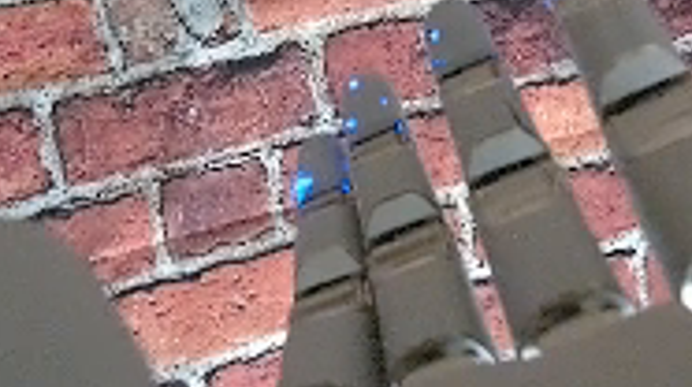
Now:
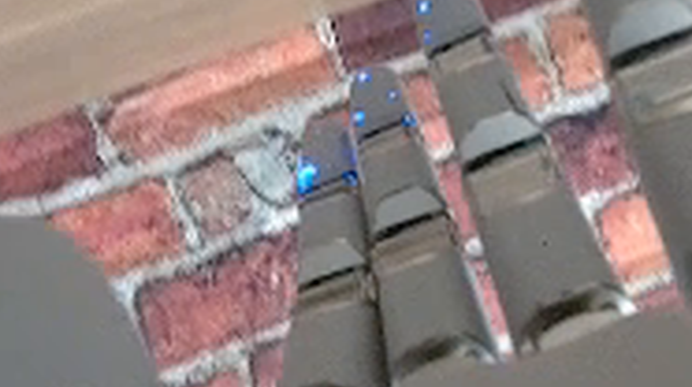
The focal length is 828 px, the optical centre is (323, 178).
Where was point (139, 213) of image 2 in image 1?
[63, 27]
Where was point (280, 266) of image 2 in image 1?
[199, 100]
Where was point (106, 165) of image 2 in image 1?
out of view
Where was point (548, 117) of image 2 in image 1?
out of view
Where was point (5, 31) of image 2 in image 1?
out of view
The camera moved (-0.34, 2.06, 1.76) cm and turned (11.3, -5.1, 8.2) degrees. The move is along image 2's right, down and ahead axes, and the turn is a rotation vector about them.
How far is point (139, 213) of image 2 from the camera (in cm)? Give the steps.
Same point in image 1: (63, 27)
Lens distortion: small, but non-square pixels can throw off triangulation
Depth ≈ 61.2 cm
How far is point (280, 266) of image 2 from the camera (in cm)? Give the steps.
Same point in image 1: (199, 100)
Lens distortion: small, but non-square pixels can throw off triangulation
Depth ≈ 60.7 cm
